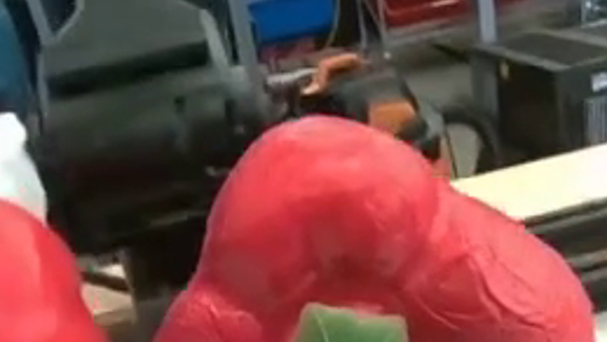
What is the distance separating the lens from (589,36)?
207.8cm

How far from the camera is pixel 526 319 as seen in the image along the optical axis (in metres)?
0.120

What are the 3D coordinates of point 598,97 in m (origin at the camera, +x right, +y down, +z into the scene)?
(0.697, -0.169, 1.842)

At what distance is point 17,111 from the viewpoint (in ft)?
7.388

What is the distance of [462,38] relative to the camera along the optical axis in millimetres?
3597

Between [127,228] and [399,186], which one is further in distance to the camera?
[127,228]

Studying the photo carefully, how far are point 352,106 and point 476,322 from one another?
1594 mm

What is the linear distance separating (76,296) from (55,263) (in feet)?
0.033

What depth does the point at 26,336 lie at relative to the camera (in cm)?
17.5

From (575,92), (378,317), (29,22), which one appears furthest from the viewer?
(29,22)

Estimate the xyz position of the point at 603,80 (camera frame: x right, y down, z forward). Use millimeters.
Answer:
(702, -206, 1830)

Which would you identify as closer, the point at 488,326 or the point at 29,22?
the point at 488,326

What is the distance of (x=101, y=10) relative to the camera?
28.6 cm

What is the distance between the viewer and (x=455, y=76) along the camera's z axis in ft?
10.622

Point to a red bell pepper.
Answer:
[378,298]

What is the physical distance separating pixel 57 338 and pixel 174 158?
0.340ft

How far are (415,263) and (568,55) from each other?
194.7 cm

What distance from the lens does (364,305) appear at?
120 mm
